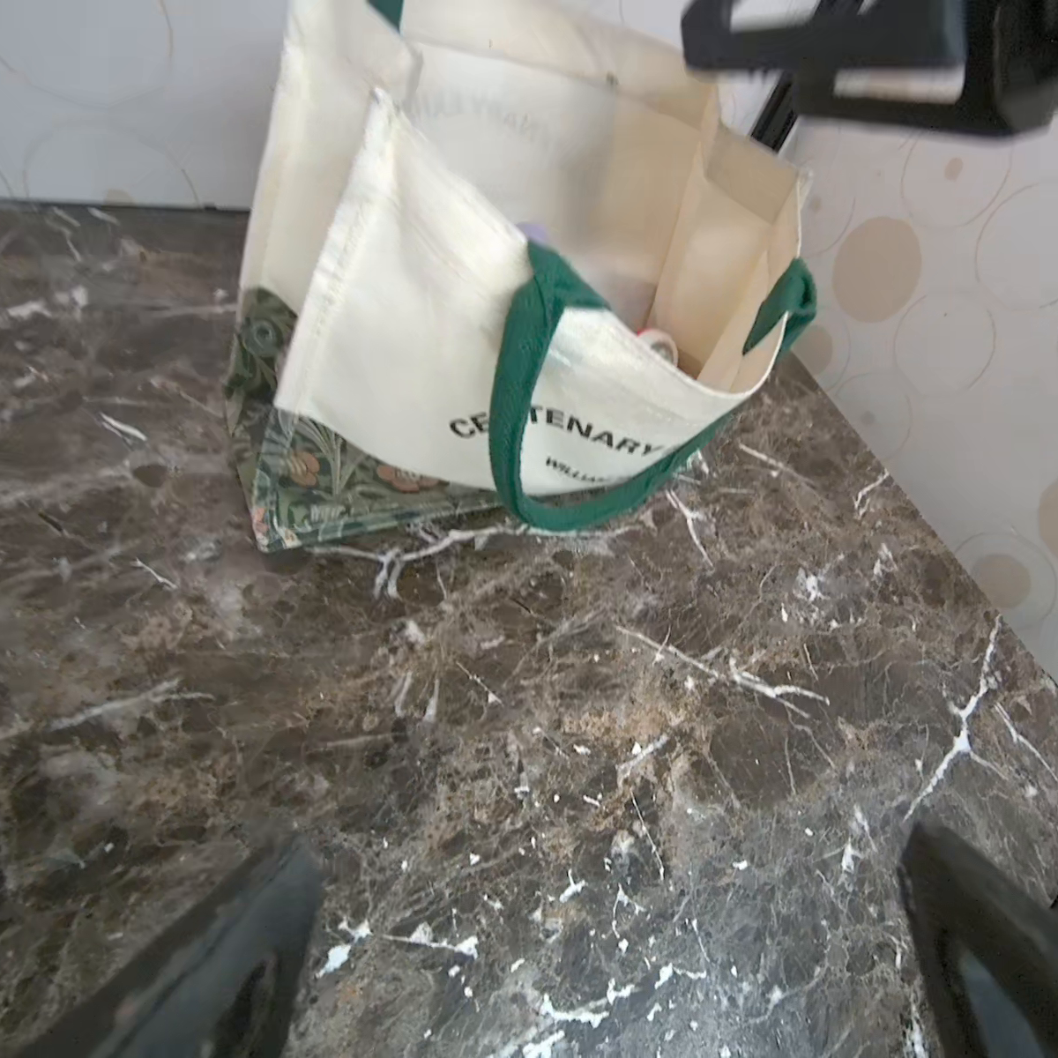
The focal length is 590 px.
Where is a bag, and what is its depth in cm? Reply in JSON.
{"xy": [431, 332], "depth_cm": 23.8}
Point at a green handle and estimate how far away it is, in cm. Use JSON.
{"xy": [555, 292], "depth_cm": 20.6}
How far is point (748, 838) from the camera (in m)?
0.359
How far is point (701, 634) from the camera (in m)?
0.425
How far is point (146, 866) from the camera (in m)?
0.250
